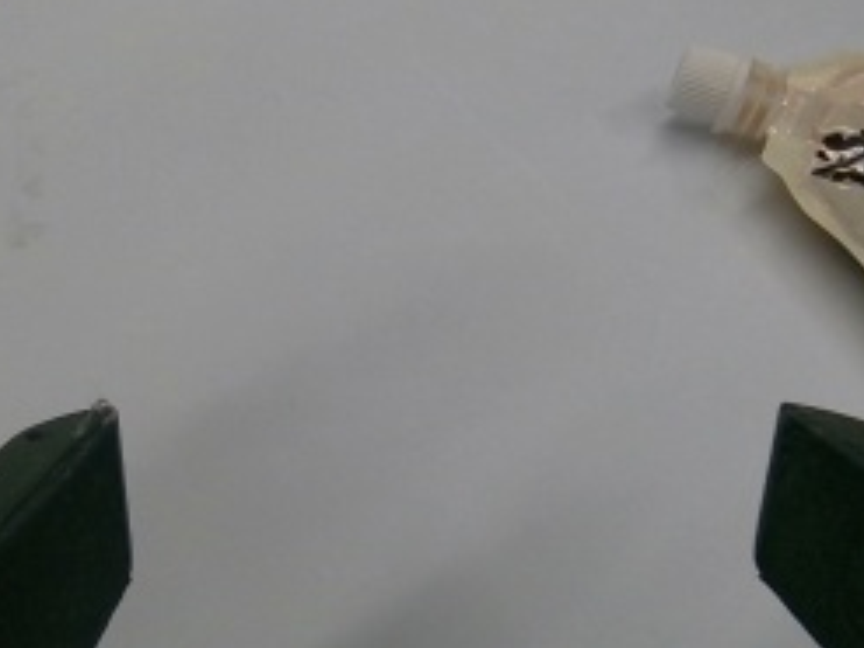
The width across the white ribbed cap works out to 1.9 cm.
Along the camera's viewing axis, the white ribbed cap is 20.4 cm out.
